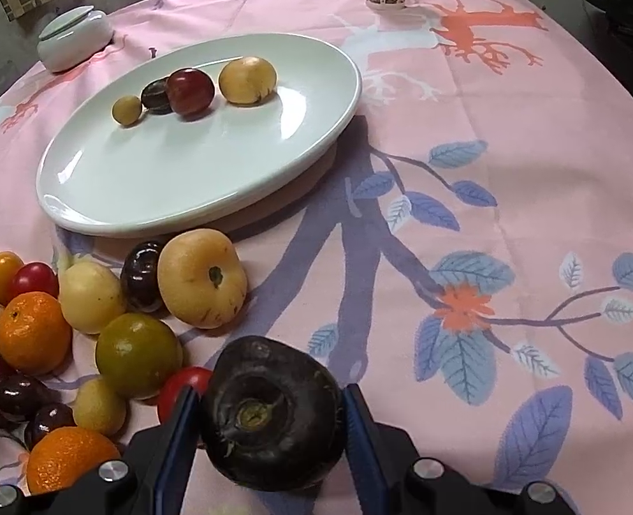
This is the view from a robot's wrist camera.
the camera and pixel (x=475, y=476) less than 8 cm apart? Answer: no
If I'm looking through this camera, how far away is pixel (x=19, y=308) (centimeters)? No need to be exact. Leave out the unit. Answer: 16
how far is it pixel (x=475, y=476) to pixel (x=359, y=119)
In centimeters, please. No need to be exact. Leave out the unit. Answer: 24
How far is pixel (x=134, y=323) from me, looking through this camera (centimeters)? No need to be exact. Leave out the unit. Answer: 15
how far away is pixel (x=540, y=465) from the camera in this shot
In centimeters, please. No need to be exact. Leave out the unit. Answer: 12
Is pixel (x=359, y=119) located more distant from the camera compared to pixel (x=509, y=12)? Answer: no
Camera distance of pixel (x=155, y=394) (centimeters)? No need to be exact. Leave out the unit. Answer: 15
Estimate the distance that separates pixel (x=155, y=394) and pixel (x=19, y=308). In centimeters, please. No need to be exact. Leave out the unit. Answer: 9
